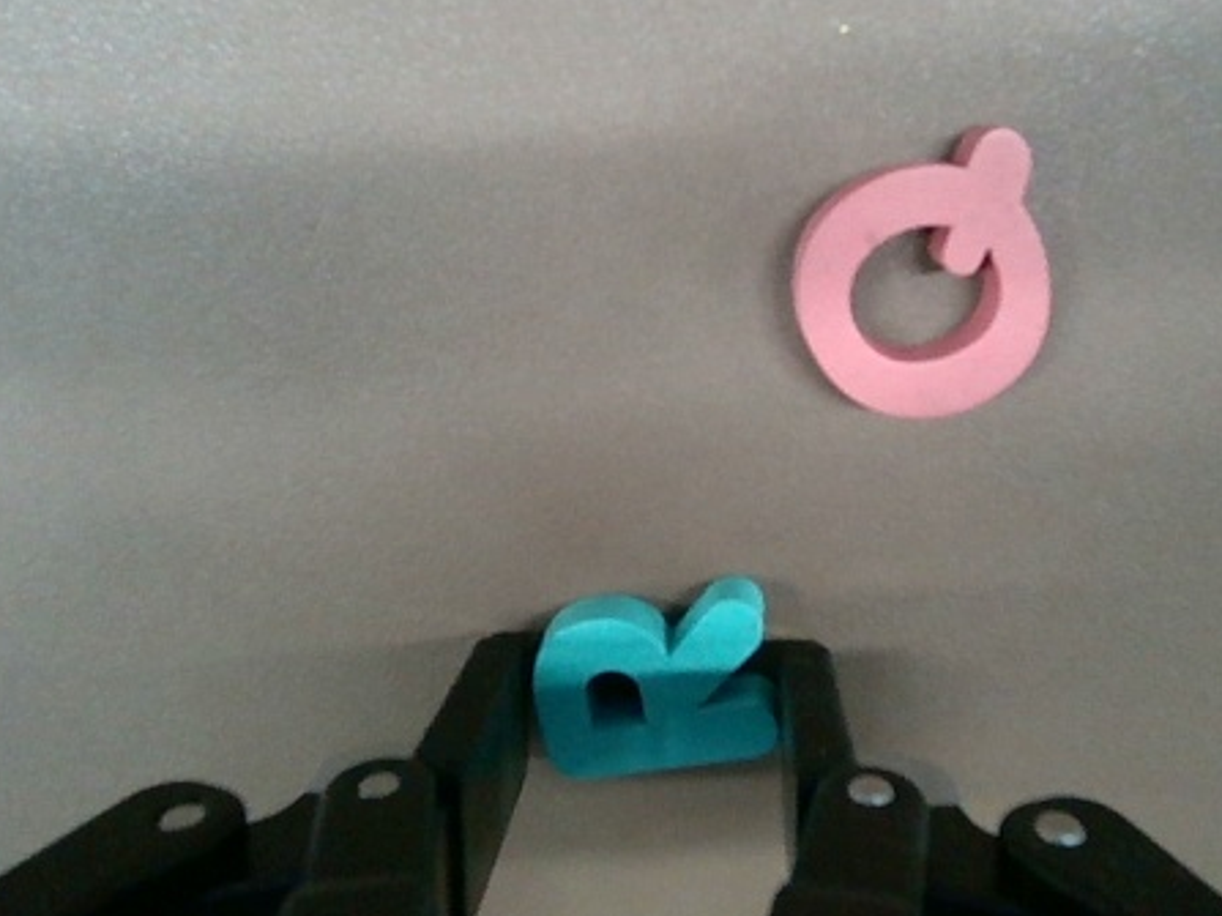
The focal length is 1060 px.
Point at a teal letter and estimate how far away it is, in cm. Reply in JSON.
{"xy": [652, 684], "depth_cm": 14.6}
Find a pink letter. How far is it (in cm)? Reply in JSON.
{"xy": [925, 291], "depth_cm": 14.1}
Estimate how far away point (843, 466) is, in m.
0.148
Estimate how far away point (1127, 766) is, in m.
0.159
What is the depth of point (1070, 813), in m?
0.109
